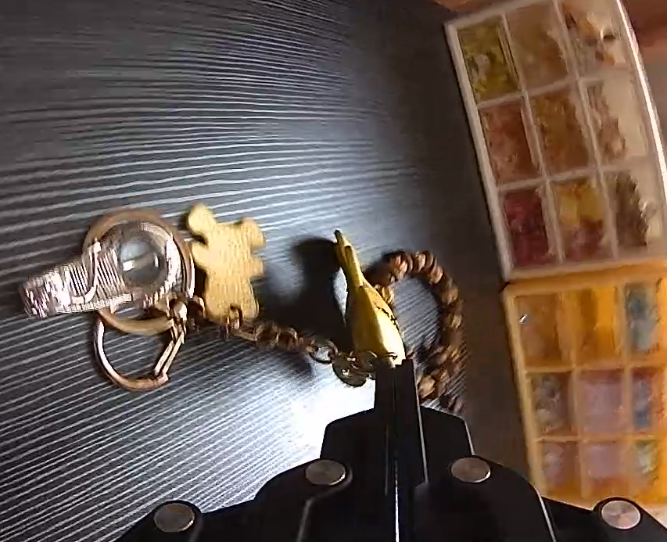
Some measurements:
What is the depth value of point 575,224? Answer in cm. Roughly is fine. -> approx. 27 cm
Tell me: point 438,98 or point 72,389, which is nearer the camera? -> point 72,389
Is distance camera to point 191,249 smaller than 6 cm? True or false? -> false
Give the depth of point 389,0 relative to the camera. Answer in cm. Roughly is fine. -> approx. 24 cm
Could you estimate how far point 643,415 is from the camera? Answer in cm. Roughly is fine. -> approx. 26 cm
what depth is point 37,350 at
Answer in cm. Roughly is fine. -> approx. 10 cm
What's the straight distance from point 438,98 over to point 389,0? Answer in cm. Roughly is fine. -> approx. 7 cm
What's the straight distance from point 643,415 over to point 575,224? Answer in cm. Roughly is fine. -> approx. 14 cm
